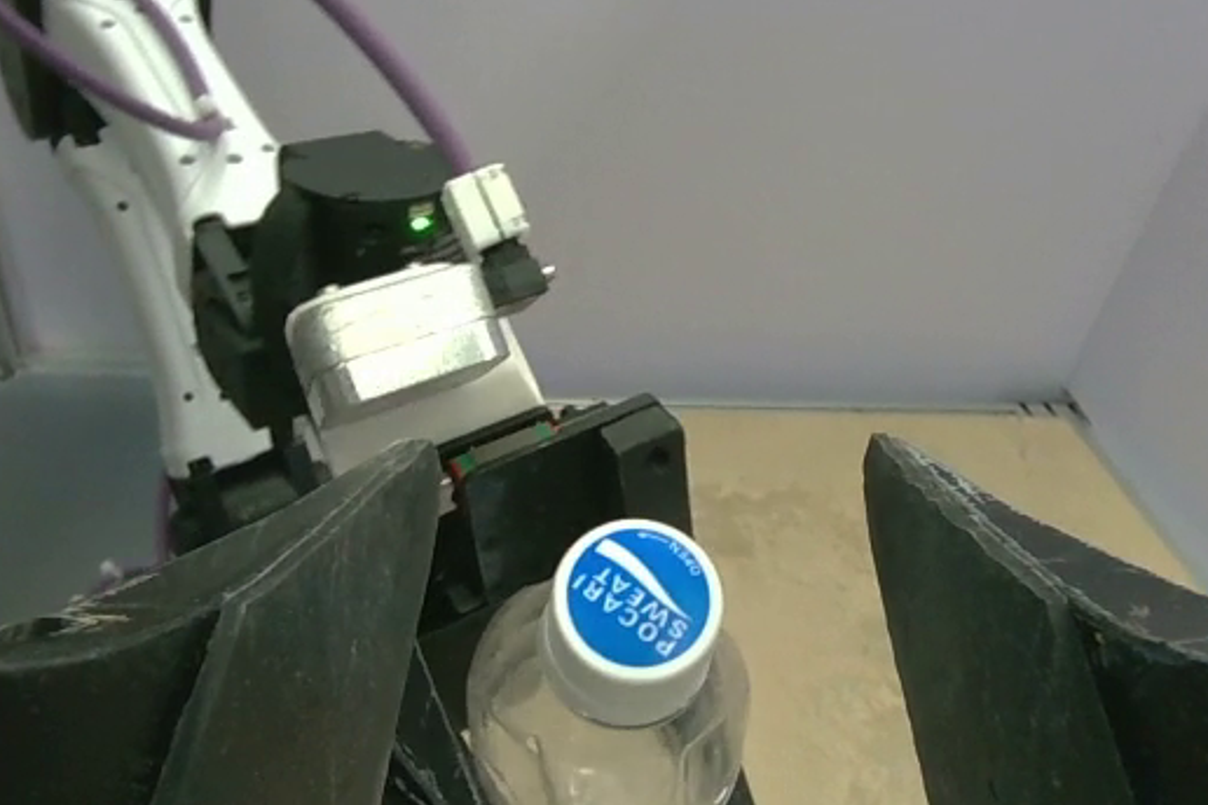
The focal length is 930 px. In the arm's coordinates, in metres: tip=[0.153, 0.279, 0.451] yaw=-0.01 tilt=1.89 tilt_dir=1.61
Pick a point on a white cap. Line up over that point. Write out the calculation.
White cap: pixel (630, 625)
Where the gripper would land: (634, 535)
Error right in the picture ≈ 0.000 m
Error up in the picture ≈ -0.014 m
Picture right, in the arm's axes = (cos(yaw), sin(yaw)) = (cos(-0.01), sin(-0.01)) = (1.000, -0.010)
Picture up, in the arm's axes = (-sin(yaw), cos(yaw)) = (0.010, 1.000)
Move = error right × picture right + error up × picture up = 0.000 × (1.000, -0.010) + (-0.014) × (0.010, 1.000) = (0.000, -0.014) m
New position = tip + move = (0.153, 0.279) + (0.000, -0.014) = (0.153, 0.265) m
Length of the move = √(0.000² + (-0.014)²) = 0.014 m
Lined up before moving (within 0.02 m)? 0.014 < 0.02, so yes
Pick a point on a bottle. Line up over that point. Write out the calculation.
Bottle: pixel (605, 677)
Where the gripper would land: (634, 535)
Error right in the picture ≈ -0.003 m
Error up in the picture ≈ -0.021 m
Picture right, in the arm's axes = (cos(yaw), sin(yaw)) = (cos(-0.01), sin(-0.01)) = (1.000, -0.010)
Picture up, in the arm's axes = (-sin(yaw), cos(yaw)) = (0.010, 1.000)
Move = error right × picture right + error up × picture up = -0.003 × (1.000, -0.010) + (-0.021) × (0.010, 1.000) = (-0.003, -0.021) m
New position = tip + move = (0.153, 0.279) + (-0.003, -0.021) = (0.150, 0.258) m
Length of the move = √((-0.003)² + (-0.021)²) = 0.021 m
Lined up before moving (within 0.02 m)? 0.021 ≥ 0.02, so no
